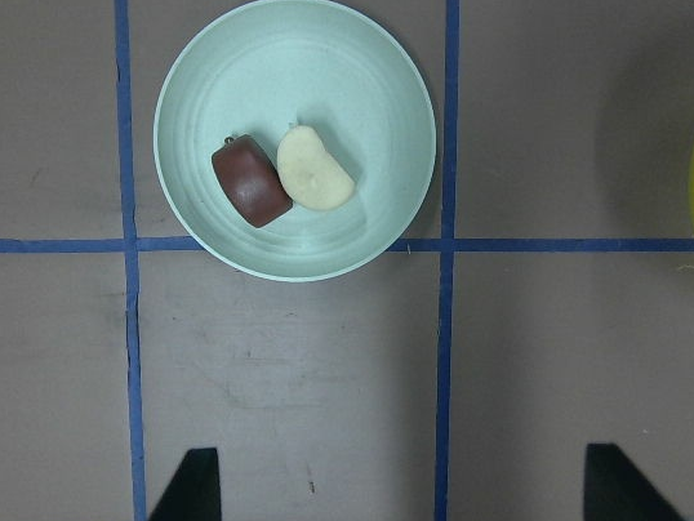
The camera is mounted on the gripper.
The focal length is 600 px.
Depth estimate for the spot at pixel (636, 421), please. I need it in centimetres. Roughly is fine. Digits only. 47
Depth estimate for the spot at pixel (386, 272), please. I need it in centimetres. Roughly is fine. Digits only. 46
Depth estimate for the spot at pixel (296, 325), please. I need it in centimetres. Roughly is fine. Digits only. 47
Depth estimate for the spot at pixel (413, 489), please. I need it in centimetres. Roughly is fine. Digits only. 48
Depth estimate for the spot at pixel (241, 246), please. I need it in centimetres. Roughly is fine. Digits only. 45
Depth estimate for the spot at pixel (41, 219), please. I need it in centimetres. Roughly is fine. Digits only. 46
